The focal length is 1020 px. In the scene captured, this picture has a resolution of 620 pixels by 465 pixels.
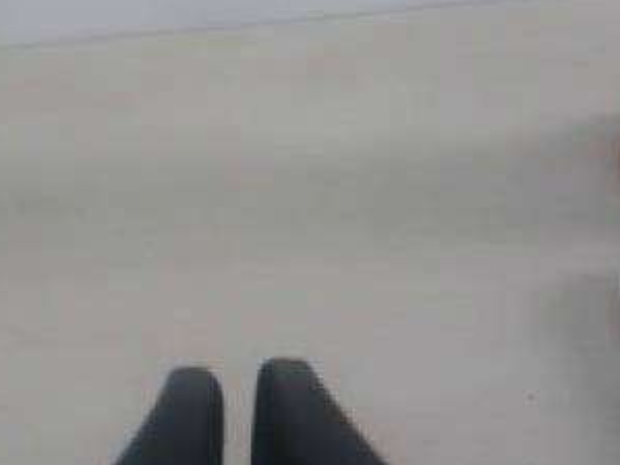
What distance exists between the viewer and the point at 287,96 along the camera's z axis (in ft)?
1.942

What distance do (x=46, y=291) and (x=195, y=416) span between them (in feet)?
1.171

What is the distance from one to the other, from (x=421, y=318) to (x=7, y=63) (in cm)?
36.2

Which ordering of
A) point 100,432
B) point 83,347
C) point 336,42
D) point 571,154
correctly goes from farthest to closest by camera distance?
point 336,42
point 571,154
point 83,347
point 100,432

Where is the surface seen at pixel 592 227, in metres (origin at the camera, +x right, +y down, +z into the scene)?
(0.126, -0.003, 0.471)

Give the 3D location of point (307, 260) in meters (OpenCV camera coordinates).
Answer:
(-0.001, 0.012, 0.456)

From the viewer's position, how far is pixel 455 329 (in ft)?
1.359

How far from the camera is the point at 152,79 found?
0.618m

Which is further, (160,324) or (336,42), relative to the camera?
(336,42)

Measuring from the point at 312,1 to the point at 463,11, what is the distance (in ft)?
0.331

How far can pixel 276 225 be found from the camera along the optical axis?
48.1 cm

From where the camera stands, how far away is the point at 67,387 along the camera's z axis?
1.281 ft

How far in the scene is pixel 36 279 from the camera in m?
0.450

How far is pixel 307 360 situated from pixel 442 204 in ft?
0.417

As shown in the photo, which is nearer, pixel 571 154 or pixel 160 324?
pixel 160 324

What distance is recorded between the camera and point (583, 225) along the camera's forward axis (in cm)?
47.3

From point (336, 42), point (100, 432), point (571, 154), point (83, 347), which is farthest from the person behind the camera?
point (336, 42)

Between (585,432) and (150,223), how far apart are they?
221 millimetres

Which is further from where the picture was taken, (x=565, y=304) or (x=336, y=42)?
(x=336, y=42)

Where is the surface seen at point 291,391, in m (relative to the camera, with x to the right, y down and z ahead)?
(-0.002, 0.017, 0.108)

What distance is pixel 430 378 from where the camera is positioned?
389 millimetres

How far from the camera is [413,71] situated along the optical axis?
0.614 metres

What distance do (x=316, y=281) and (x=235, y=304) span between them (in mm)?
37
